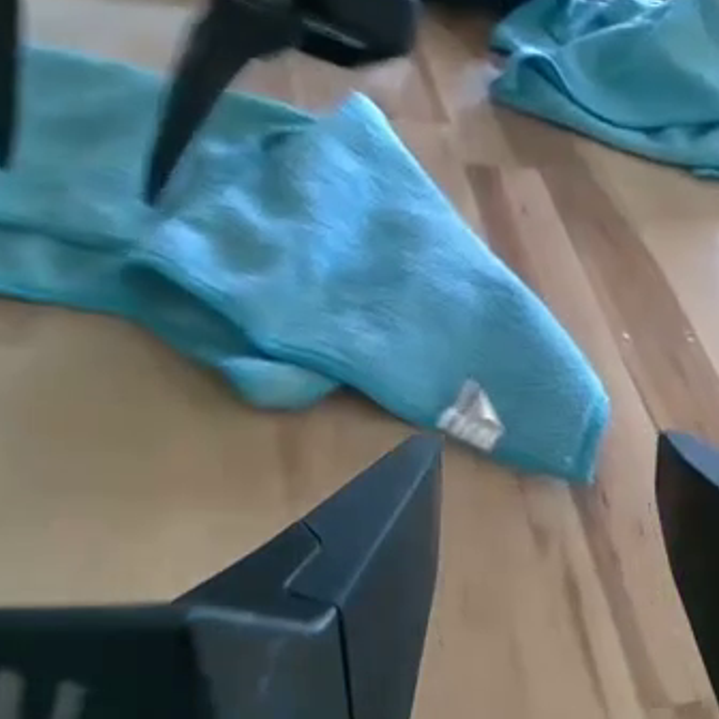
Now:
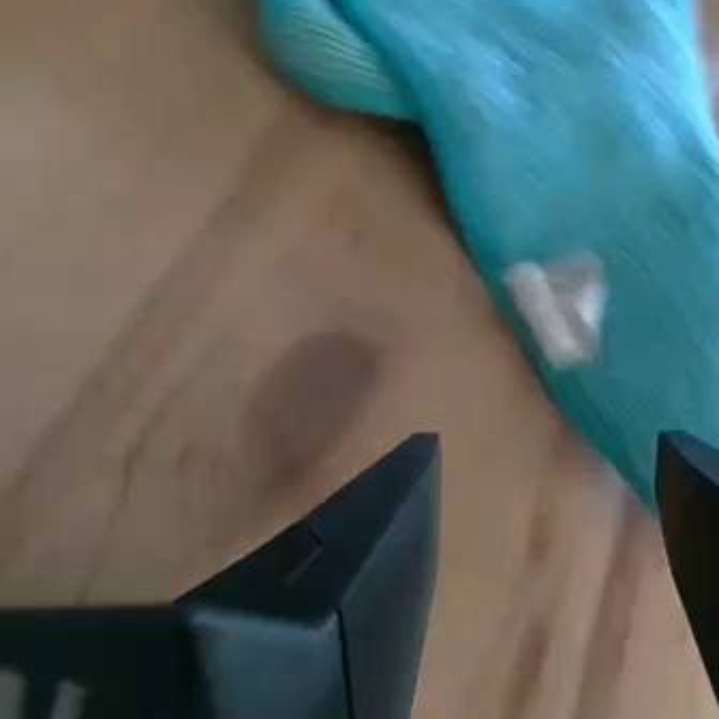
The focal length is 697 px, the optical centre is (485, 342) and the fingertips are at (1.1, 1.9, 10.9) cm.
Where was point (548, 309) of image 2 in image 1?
[468, 424]
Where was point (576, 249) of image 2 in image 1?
[463, 384]
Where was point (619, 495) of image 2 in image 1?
[567, 487]
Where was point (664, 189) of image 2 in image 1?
[480, 314]
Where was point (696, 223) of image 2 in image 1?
[508, 320]
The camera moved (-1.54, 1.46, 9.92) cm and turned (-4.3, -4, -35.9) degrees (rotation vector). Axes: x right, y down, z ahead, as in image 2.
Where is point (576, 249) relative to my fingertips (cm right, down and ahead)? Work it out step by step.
Match in image 1: (463, 384)
Lens distortion: small
With the camera's turn undone = (463, 384) rotated by (4.3, 4, 35.9) degrees = (504, 329)
Parallax in y = 329 - 249 = 80 px
Pixels from centre = 329 - 342 = -13 px
Depth = (focal length · move down - pixels from centre · move ahead) / parallax = (697 · 1.46 - (-13) · 9.92) / 80 = (1017.62 - (-128.96)) / 80 = 1146.58 / 80 = 14.3 cm
Right of the camera = (x - centre x) · depth / focal length = (576 - 485) · 14.3 / 697 = 1.9 cm
Down from the camera = (y - centre y) · depth / focal length = (249 - 342) · 14.3 / 697 = -1.9 cm
From the fingertips = (right, down, depth) - fingertips = (1.9, -1.9, 14.3) - (1.1, 1.9, 10.9) = (0.8, -3.8, 3.4) cm
Between the fingers? no
